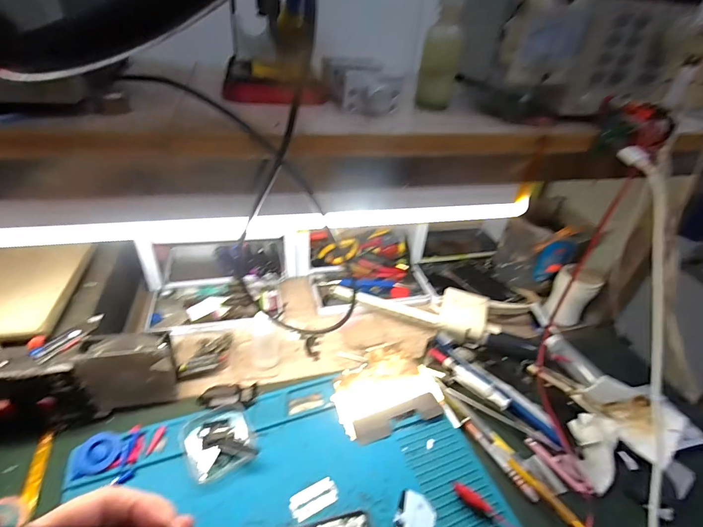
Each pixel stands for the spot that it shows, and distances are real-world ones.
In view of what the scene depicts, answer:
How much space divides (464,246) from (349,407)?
41.4cm

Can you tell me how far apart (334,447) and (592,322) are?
0.429 metres

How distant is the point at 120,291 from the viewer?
47.8cm

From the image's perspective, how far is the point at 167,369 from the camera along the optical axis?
0.389 metres

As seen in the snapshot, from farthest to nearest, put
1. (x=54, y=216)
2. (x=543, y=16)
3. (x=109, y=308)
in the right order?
(x=109, y=308), (x=543, y=16), (x=54, y=216)

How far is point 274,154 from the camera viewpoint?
0.255 meters

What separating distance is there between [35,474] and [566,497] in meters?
0.503

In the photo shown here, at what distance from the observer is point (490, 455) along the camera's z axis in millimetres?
383

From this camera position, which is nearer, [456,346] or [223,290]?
[456,346]

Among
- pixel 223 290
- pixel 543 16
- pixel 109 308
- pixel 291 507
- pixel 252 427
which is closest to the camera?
pixel 543 16

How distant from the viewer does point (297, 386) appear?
0.434 meters

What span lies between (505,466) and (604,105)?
372 mm

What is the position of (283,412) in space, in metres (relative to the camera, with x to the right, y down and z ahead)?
(-0.075, 0.165, 0.404)

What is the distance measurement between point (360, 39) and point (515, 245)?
37.8 cm

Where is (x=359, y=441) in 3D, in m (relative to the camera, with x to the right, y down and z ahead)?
(0.009, 0.188, 0.387)

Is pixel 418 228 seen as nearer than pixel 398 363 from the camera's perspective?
No

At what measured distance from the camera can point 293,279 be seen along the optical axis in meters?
0.595

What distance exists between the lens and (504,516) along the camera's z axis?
0.338 metres

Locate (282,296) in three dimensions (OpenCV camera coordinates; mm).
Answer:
(-105, 51, 560)

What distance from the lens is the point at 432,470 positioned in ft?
1.211

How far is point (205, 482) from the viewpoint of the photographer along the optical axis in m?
0.344

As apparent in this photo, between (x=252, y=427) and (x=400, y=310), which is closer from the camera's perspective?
(x=252, y=427)

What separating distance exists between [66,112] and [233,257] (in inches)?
14.91
